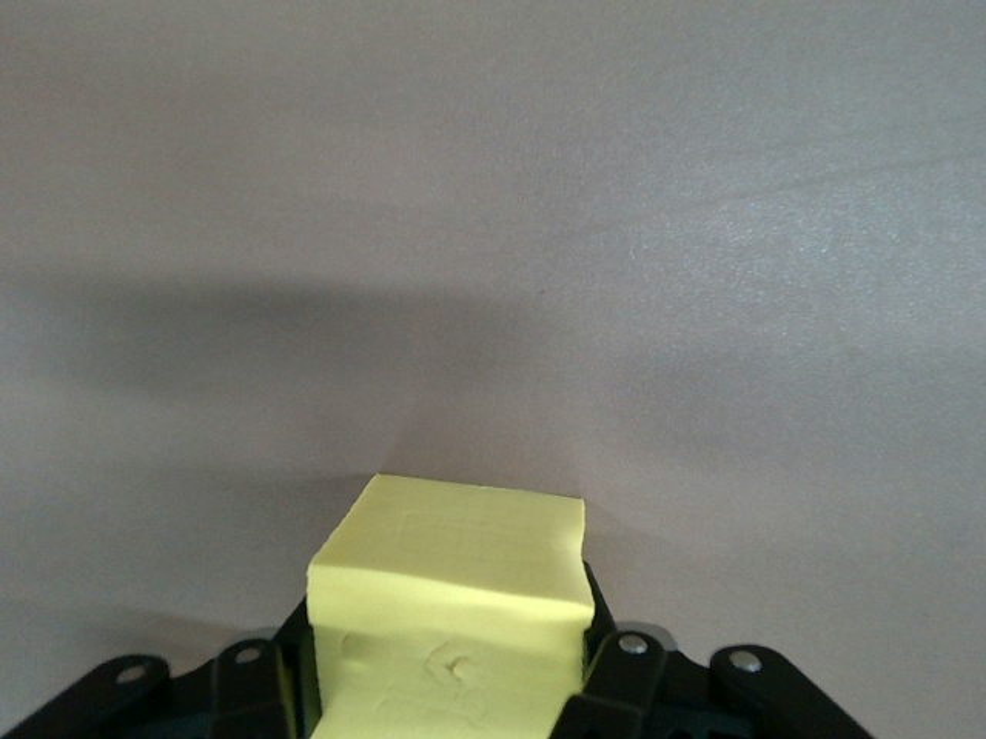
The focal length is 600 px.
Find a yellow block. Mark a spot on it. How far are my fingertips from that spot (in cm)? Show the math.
Where the fingertips would meet: at (457, 588), depth: about 16.4 cm
Yellow block: at (450, 599), depth: about 12.1 cm
Ahead = object depth - fingertip depth = 12.1 - 16.4 = -4.3 cm
Right of the fingertips: about 0.1 cm
Down from the fingertips: about -1.4 cm
Straight-line distance = sqrt(ahead^2 + right^2 + down^2) = sqrt((-4.3)^2 + 0.1^2 + (-1.4)^2) = 4.5 cm
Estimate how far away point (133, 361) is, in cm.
18.0
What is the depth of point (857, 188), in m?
0.159
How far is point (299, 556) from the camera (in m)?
0.184
